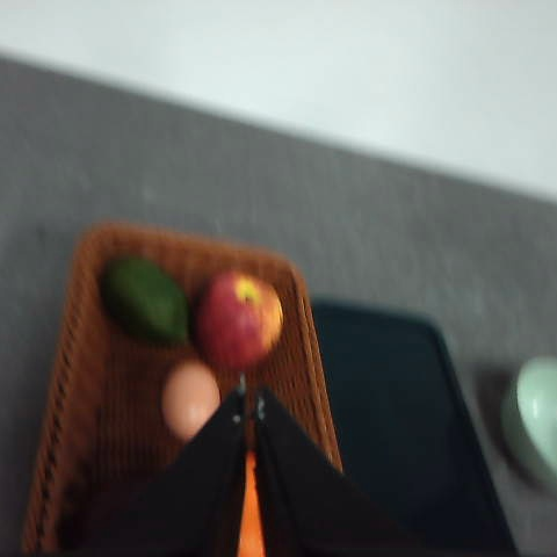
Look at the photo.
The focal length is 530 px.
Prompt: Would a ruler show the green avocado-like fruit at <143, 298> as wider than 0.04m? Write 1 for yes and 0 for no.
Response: 1

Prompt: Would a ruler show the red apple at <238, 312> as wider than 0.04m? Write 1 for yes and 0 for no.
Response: 1

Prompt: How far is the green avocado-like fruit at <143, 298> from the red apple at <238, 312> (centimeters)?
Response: Estimated: 7.4cm.

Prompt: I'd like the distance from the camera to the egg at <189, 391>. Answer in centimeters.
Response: 38.1cm.

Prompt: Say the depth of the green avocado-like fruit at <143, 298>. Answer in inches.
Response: Estimated at 16.0in.

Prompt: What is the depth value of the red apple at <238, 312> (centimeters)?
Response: 40.3cm, roughly.

